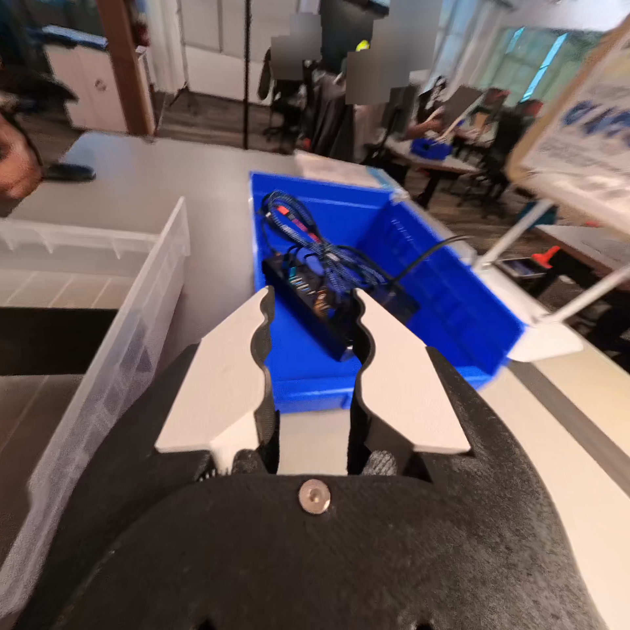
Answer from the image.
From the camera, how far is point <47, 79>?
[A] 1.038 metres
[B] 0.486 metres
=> [B] 0.486 metres
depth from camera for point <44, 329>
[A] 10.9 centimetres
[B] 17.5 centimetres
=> [B] 17.5 centimetres
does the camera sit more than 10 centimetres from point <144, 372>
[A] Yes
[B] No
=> [A] Yes
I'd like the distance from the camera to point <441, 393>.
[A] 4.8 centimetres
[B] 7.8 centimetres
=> [B] 7.8 centimetres
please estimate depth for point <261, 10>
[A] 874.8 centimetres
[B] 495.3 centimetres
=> [B] 495.3 centimetres
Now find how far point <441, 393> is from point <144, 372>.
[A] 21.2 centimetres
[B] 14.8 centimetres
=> [A] 21.2 centimetres
